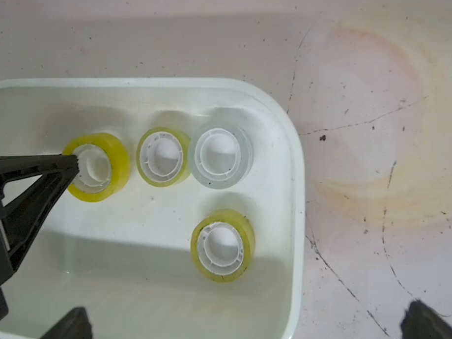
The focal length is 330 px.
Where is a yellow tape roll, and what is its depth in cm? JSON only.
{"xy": [223, 235], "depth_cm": 25.7}
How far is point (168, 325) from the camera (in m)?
0.232
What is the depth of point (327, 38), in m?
0.244
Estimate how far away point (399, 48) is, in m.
0.234
